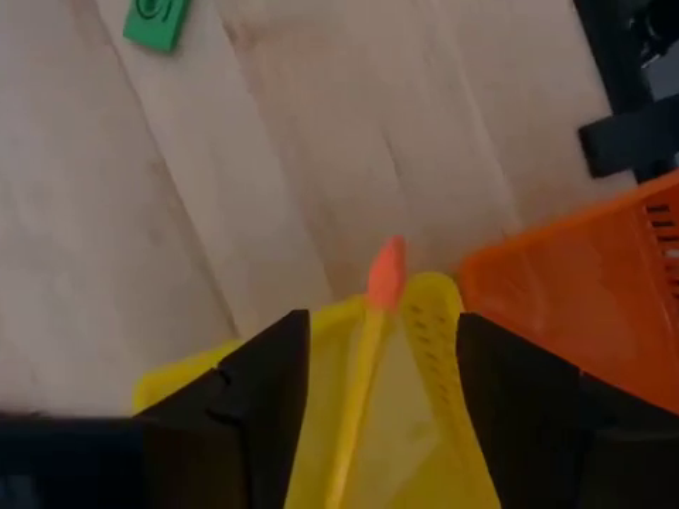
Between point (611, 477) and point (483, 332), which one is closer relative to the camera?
point (611, 477)

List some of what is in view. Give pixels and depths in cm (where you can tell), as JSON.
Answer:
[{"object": "pencil", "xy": [368, 359]}, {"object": "yellow bin", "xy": [425, 423], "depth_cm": 21.4}]

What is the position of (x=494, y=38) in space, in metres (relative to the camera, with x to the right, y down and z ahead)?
(0.073, -0.101, 0.212)

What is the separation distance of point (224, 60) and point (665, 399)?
0.264m

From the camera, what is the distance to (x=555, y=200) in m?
0.217

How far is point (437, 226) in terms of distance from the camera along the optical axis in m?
0.215

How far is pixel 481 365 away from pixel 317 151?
0.473 feet

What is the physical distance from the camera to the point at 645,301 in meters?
0.215

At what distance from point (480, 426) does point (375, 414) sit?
5.07 inches

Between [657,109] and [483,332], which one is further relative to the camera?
[657,109]

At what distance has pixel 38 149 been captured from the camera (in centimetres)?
20.3

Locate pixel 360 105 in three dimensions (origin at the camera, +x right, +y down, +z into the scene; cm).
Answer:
(1.0, -6.8, 21.0)

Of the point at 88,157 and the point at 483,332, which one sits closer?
the point at 483,332

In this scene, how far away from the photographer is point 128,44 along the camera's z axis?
0.667ft

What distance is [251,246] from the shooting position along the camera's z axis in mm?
210

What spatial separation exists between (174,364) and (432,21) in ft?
0.647

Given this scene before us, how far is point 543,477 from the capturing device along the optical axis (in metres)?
0.068

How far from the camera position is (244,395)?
66 mm
